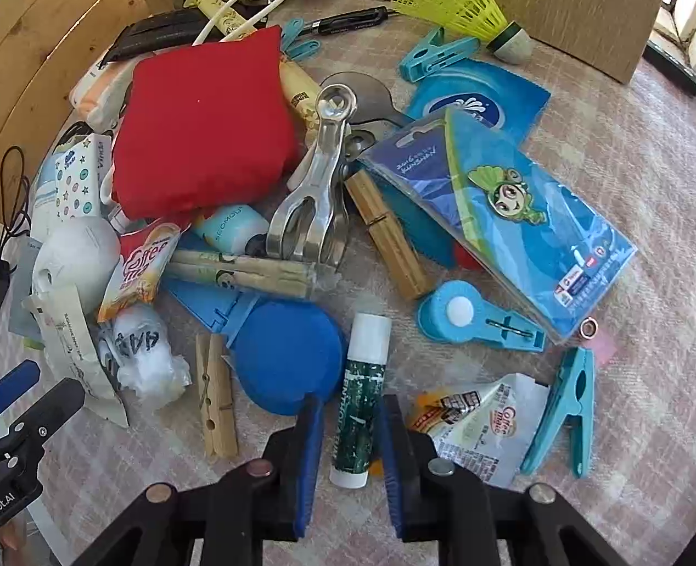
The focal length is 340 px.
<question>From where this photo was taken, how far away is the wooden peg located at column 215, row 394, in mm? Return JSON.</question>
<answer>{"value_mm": 137}</answer>
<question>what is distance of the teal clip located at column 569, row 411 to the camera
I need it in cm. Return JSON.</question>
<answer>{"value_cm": 10.0}</answer>
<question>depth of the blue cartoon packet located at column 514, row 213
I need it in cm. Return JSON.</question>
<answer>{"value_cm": 11.0}</answer>
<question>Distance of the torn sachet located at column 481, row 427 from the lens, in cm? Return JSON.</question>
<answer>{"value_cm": 11.7}</answer>
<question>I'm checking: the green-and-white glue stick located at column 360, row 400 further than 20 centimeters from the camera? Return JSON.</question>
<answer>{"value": false}</answer>
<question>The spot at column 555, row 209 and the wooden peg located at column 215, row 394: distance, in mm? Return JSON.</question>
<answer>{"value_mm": 161}</answer>
